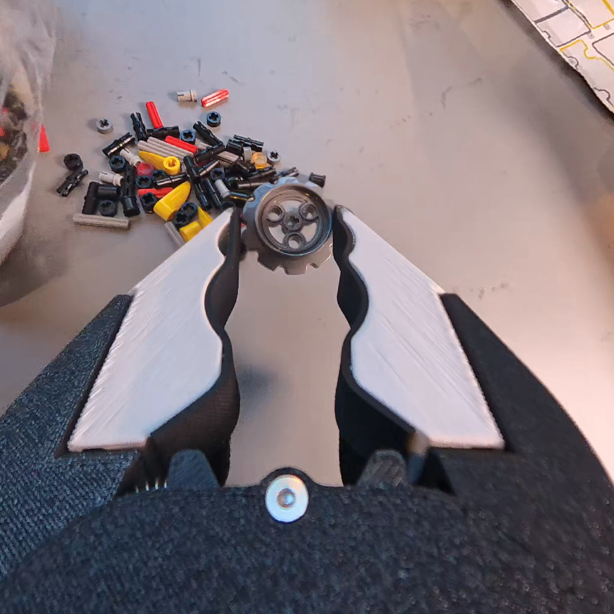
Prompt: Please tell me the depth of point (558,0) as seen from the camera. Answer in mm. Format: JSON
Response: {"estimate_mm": 264}

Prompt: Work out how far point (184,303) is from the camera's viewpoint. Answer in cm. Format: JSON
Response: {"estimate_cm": 9.0}

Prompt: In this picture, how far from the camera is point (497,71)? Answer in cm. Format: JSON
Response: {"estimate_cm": 24.4}

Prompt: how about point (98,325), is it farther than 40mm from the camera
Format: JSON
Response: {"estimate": true}

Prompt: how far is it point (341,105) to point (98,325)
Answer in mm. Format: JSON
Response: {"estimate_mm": 188}

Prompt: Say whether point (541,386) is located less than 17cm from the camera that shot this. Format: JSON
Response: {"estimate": true}

